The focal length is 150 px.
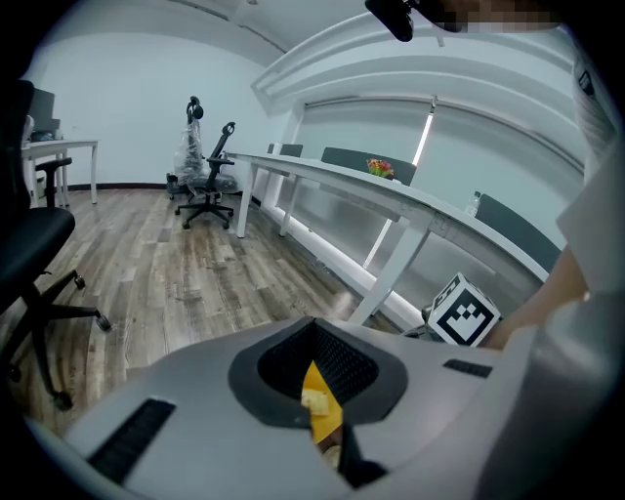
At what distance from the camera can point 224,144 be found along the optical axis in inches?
59.73

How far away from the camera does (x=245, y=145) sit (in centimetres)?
215.3

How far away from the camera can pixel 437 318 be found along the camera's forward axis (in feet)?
0.411

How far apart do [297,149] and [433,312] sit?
5.640ft

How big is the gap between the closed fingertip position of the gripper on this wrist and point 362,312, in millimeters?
441

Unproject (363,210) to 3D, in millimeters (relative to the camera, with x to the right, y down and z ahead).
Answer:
(488, -349, 1335)

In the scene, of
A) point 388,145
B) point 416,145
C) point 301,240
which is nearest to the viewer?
point 416,145

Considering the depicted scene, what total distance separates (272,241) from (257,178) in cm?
160.3

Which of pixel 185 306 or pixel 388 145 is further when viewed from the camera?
pixel 388 145

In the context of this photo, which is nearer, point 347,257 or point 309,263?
point 309,263

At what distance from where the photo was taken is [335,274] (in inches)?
51.25

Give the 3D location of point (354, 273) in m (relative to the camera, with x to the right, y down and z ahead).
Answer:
(0.377, 0.236, 1.263)

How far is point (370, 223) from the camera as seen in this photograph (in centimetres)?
129.6

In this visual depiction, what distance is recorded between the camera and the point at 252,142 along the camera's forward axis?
2.183 metres

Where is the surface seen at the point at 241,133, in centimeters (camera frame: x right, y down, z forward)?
(-119.2, -193.1, 199.3)

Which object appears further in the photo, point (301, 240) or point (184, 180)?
point (301, 240)

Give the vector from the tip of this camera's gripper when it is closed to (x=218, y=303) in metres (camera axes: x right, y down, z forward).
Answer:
(-0.493, 0.237, 0.552)

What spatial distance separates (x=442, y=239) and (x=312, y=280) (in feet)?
3.403

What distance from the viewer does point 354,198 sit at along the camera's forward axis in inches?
38.70

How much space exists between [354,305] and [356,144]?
1490 mm

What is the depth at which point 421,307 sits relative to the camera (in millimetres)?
999

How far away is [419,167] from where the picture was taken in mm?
922

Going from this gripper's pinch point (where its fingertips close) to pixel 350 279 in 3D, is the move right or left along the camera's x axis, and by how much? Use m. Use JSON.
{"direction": "right", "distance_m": 0.310}

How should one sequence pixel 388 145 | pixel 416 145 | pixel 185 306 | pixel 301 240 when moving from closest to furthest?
pixel 185 306, pixel 416 145, pixel 388 145, pixel 301 240

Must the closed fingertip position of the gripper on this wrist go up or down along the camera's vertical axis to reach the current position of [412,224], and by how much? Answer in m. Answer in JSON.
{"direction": "up", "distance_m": 0.116}

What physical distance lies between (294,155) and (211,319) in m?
1.616

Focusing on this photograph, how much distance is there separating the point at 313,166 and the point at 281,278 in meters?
0.756
